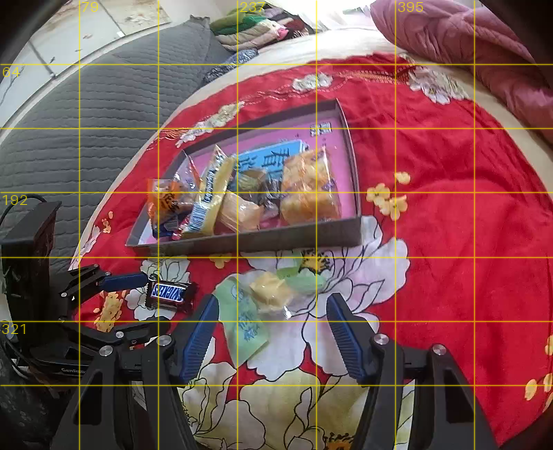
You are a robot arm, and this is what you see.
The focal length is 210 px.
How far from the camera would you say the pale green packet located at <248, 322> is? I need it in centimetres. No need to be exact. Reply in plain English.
The pale green packet located at <248, 322> sits about 15 cm away.
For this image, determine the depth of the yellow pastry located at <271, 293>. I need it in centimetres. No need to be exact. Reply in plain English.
Around 15 cm.
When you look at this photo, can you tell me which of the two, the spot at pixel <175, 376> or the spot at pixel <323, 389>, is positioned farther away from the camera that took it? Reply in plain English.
The spot at pixel <323, 389>, I'd say.
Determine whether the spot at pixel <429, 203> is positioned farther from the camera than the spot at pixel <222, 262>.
Nope
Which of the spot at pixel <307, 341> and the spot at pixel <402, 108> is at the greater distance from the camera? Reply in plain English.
Farther: the spot at pixel <402, 108>
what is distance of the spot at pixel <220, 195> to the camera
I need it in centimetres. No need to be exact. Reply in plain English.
Roughly 21 cm from the viewpoint.
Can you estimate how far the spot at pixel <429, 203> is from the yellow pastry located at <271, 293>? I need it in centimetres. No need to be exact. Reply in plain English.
About 15 cm, straight-line.
